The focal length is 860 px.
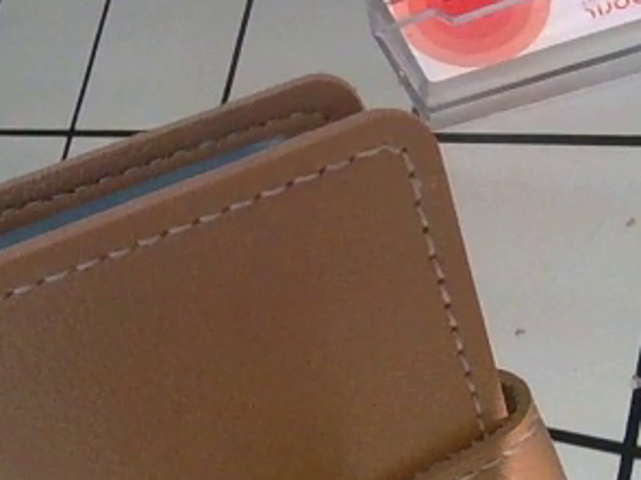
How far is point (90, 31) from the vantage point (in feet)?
1.515

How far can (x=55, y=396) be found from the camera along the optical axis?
80mm

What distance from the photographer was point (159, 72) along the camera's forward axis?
42.3cm

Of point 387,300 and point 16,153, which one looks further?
point 16,153

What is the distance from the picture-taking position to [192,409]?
3.25 inches

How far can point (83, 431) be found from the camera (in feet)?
0.269

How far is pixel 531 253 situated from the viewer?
0.294 m

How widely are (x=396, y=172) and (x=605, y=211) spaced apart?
22.5cm

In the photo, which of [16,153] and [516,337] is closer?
[516,337]

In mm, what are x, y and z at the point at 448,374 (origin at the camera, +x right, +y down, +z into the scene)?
(13, 14, 86)

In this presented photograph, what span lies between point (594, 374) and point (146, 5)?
0.294 metres

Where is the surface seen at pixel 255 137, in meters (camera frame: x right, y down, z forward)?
(-0.007, -0.010, 0.088)

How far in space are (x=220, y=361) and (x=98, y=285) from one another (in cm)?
1.3

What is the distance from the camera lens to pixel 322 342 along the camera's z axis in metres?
0.082

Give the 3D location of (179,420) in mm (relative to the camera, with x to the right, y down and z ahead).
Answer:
(-14, 18, 83)

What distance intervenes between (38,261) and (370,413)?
0.035m

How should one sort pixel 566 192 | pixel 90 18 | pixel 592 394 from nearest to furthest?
pixel 592 394
pixel 566 192
pixel 90 18

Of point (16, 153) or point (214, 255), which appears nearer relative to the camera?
point (214, 255)

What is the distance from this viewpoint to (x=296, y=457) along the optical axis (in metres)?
0.086

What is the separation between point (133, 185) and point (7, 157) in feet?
1.354

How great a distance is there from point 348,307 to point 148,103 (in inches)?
14.08

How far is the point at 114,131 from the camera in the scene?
0.428 m

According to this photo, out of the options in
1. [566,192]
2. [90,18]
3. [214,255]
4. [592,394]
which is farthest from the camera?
[90,18]
